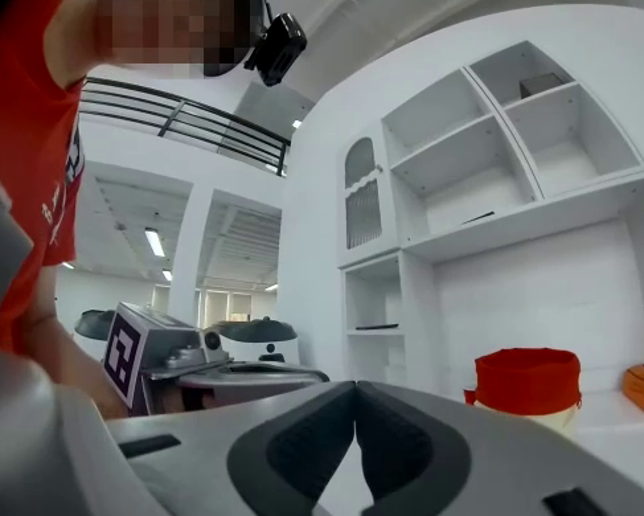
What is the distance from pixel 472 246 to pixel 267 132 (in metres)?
2.942

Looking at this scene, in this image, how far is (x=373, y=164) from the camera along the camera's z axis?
2.339 ft

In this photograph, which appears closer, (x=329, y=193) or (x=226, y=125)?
(x=329, y=193)

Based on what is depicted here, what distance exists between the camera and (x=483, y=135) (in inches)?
16.93

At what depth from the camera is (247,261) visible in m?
3.975

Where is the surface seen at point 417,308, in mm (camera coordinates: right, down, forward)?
(275, 147, 524)

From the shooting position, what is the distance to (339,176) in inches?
35.14

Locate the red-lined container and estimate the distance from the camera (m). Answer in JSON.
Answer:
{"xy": [526, 383], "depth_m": 0.142}

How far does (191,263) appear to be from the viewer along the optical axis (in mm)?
1593

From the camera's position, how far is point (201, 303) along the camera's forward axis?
17.360ft

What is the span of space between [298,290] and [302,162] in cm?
136.7

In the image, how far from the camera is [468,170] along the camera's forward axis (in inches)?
22.25

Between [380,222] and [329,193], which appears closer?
[380,222]

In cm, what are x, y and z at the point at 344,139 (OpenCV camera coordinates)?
(14.2, -90.2, 142.1)

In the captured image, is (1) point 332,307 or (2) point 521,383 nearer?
(2) point 521,383

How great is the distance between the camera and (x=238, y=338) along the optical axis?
0.984 m

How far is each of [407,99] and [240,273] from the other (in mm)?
4702

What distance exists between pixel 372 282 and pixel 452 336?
0.381 metres
